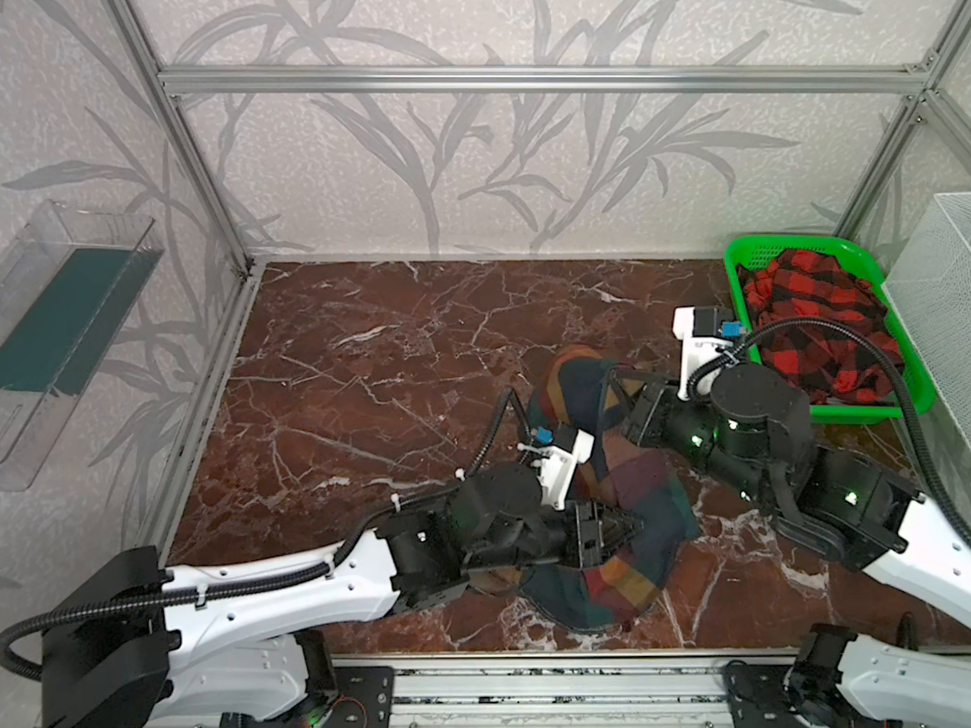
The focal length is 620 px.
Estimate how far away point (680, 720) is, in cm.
74.7
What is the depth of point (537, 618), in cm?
81.9
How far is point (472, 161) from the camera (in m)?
1.12
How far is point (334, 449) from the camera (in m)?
0.99
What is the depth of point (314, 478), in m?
0.95
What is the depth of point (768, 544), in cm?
88.5
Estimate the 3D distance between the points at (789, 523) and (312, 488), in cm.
69.7
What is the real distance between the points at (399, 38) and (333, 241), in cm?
46.6
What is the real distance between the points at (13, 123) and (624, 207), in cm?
93.8
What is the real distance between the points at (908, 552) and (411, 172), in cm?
93.7
